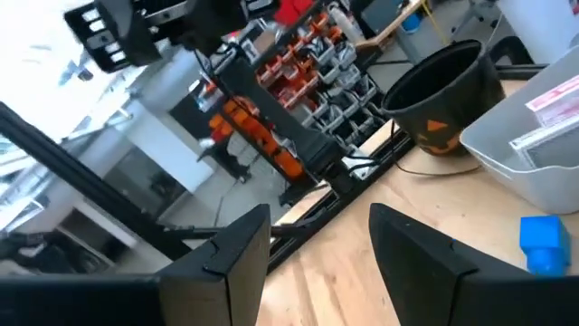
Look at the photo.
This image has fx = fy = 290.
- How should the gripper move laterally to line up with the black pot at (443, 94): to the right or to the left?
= right
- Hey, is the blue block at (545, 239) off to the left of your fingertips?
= No
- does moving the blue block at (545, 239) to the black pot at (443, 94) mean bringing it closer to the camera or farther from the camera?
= farther
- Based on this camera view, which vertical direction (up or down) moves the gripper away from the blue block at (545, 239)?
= up
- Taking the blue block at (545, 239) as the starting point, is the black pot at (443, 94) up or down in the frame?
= up
